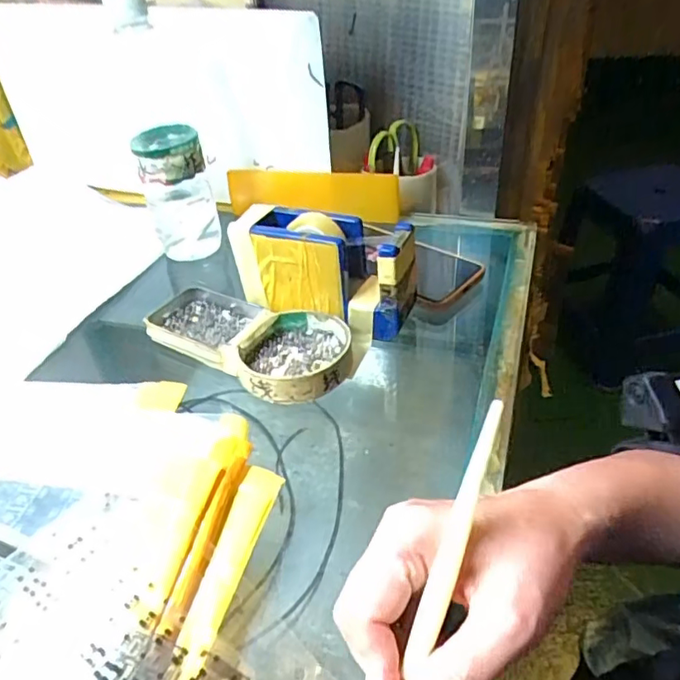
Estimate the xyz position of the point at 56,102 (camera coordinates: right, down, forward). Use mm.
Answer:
(-361, -302, 718)

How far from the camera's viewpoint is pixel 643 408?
0.952ft

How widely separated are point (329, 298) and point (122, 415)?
168 millimetres

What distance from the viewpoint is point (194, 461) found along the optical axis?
312 millimetres

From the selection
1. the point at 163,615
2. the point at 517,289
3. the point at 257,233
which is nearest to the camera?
the point at 163,615

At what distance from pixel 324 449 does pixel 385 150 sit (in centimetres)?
33.6

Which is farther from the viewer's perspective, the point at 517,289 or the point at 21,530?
the point at 517,289

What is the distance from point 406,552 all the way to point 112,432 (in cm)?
20.4

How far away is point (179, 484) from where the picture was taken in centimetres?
29.8

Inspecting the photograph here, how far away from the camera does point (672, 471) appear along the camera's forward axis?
0.922ft

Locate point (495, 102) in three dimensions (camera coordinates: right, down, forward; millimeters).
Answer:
(157, -238, 566)

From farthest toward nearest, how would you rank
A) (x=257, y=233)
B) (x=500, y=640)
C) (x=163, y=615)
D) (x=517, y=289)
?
1. (x=517, y=289)
2. (x=257, y=233)
3. (x=163, y=615)
4. (x=500, y=640)

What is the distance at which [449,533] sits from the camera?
227 millimetres

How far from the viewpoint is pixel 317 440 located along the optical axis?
58.0 centimetres

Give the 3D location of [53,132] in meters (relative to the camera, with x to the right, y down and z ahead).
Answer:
(-0.371, -0.268, 0.730)

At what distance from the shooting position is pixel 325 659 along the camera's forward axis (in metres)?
0.253

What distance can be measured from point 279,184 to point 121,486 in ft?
1.343

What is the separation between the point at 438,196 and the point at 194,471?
46.9cm

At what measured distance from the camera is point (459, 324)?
657mm

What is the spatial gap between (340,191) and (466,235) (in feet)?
0.463

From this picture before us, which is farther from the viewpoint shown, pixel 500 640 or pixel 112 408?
pixel 112 408

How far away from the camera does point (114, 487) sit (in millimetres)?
296
